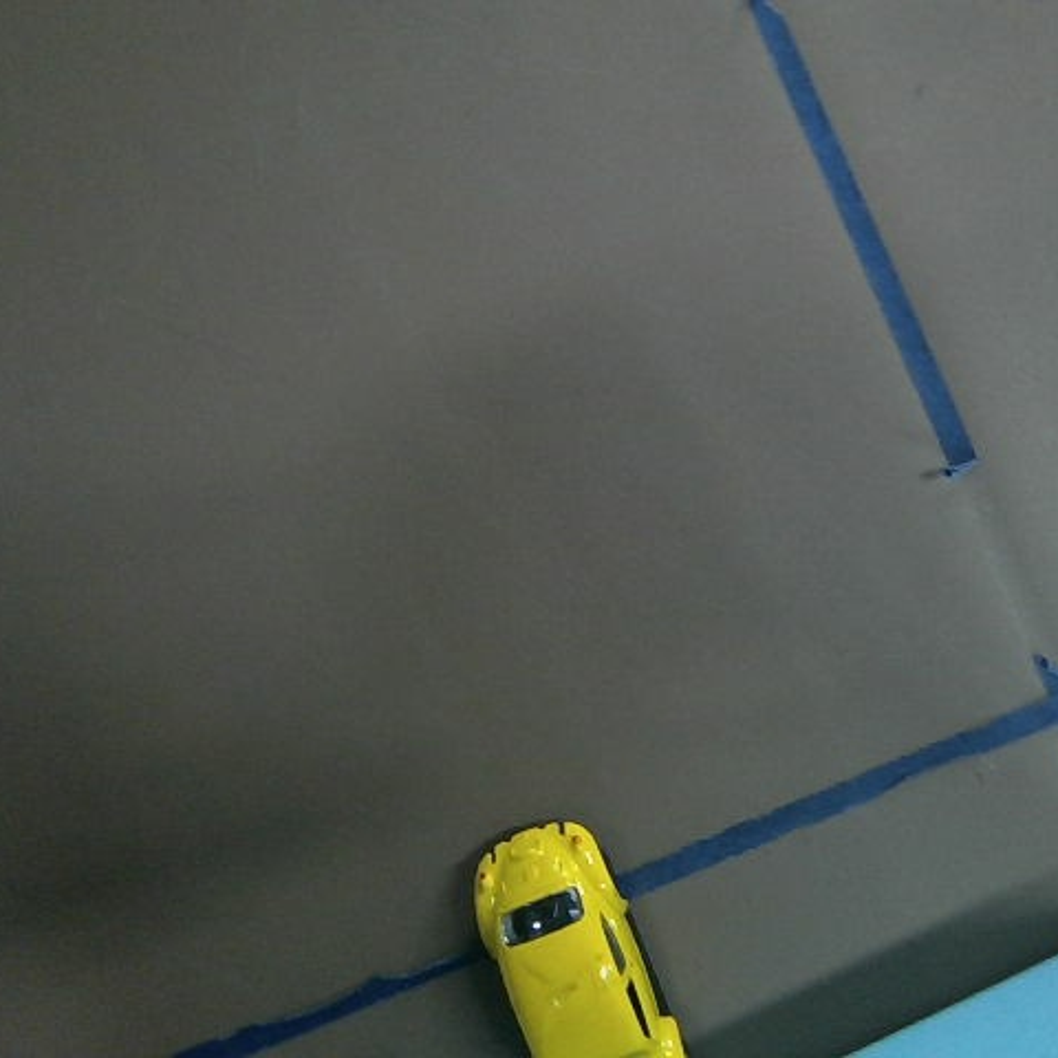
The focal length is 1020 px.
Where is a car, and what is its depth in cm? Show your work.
Location: (554, 909)
Edge pixels: (505, 983), (633, 930)
Size in pixels = √((633 − 505)² + (983 − 930)²) = 139 px
Actual size ≈ 4.4 cm
Depth = focal length × actual size / size in pixels = 1020 × 4.4 / 139 = 32.3 cm
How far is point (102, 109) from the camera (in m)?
0.352
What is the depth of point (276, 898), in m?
0.350
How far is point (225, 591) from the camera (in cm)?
35.1
